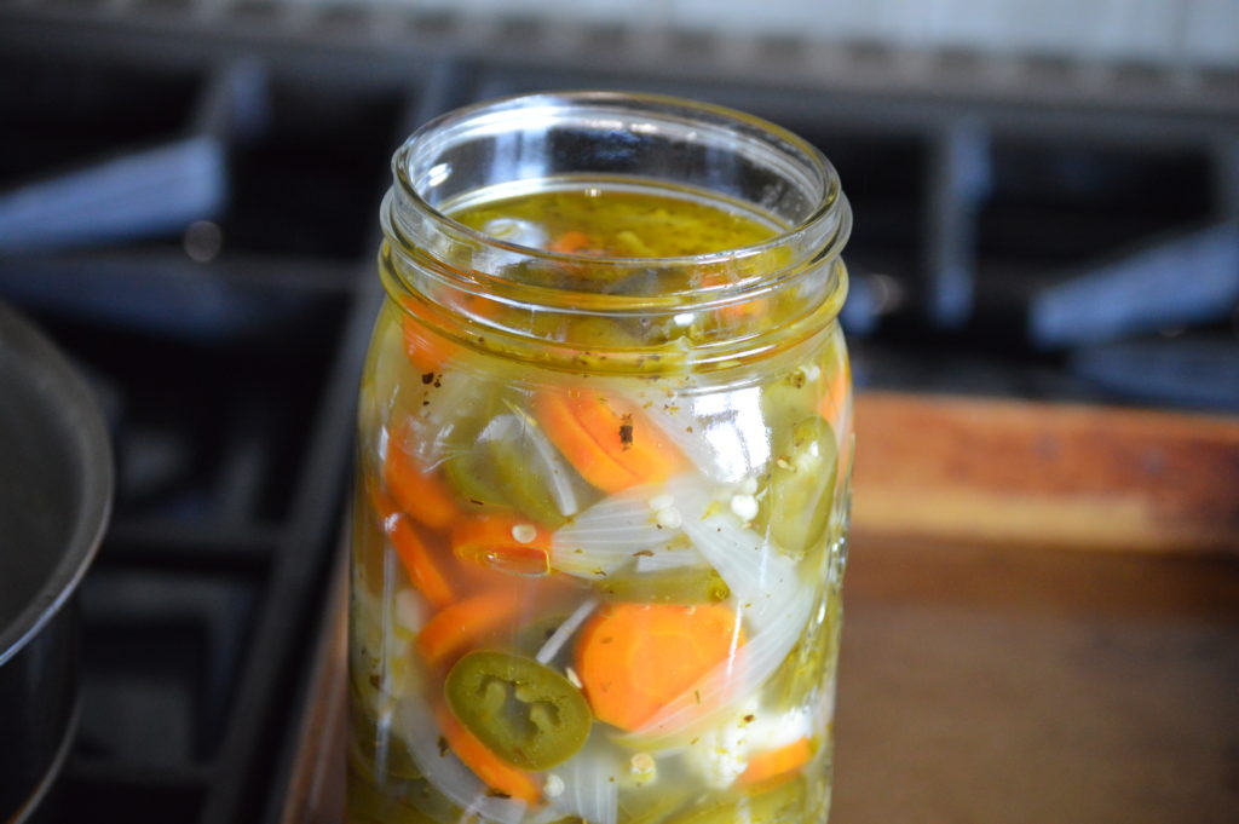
i need the depth for the green jalapeno ring seen at <518, 708>
approximately 37.5 cm
How distant is the point at <543, 668> from the green jalapeno ring seen at <518, 708>?
approximately 0.9 cm
I'd like the distance from the camera to the jar rim seen at <663, 108>.
approximately 42.0 cm
From this vantage point, how far off is the sliced carrot seen at <650, 656>?
approximately 37.0 cm
Give me the depth of the glass jar neck seen at <656, 286>.
approximately 35.6 cm
distance camera the point at <1029, 621>
approximately 51.5 cm
How far into the scene is the point at <543, 668>, counting from the camera?
approximately 37.3 cm
